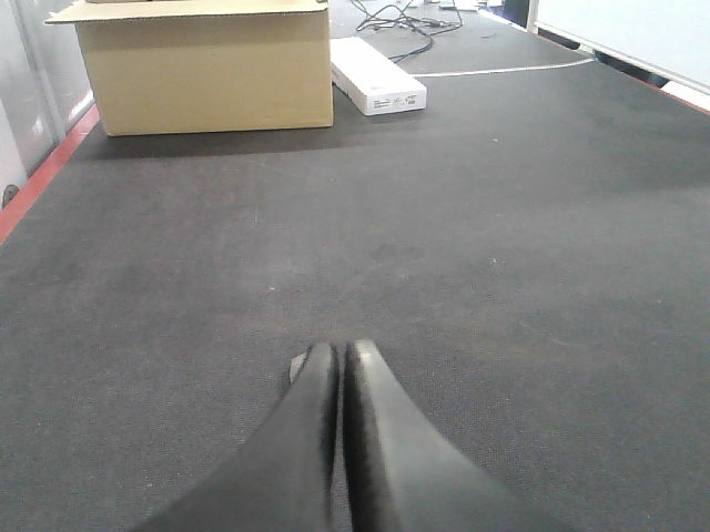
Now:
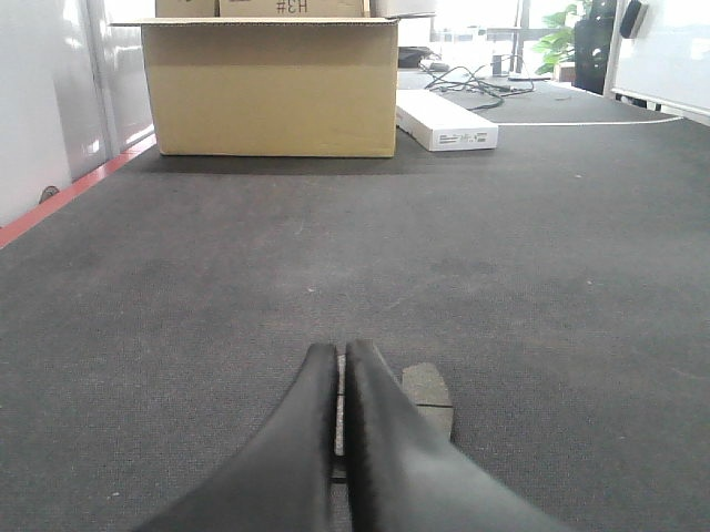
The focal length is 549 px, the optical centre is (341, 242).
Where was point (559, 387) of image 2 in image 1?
[466, 361]
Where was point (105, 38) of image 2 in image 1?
[35, 16]
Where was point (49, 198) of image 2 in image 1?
[12, 200]
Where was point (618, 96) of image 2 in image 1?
[540, 31]
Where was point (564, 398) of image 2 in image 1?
[469, 371]
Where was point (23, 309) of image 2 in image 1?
[28, 330]
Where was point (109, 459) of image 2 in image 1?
[138, 458]
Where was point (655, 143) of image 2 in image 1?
[565, 94]
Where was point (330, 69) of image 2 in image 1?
[265, 47]
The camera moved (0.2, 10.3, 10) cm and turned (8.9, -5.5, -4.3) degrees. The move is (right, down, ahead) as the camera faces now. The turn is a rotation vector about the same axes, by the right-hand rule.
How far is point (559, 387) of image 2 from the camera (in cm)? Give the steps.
Match in image 1: (466, 361)
Lens distortion: small
With the camera's turn undone = (466, 361) rotated by (-8.9, 5.5, 4.3) degrees = (517, 471)
Parallax in y = 471 - 387 = 84 px
Pixels from centre = 471 - 242 = 229 px
Depth = (focal length · move down - pixels from centre · move ahead) / parallax = (549 · 10.3 - 229 · 10) / 84 = (5654.7 - 2290) / 84 = 3364.7 / 84 = 40.1 cm
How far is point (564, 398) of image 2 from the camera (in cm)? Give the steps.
Match in image 1: (469, 371)
Lens distortion: small
With the camera's turn undone = (469, 371) rotated by (-8.9, 5.5, 4.3) degrees = (520, 483)
Parallax in y = 483 - 398 = 85 px
Pixels from centre = 483 - 242 = 241 px
Depth = (focal length · move down - pixels from centre · move ahead) / parallax = (549 · 10.3 - 241 · 10) / 85 = (5654.7 - 2410) / 85 = 3244.7 / 85 = 38.2 cm
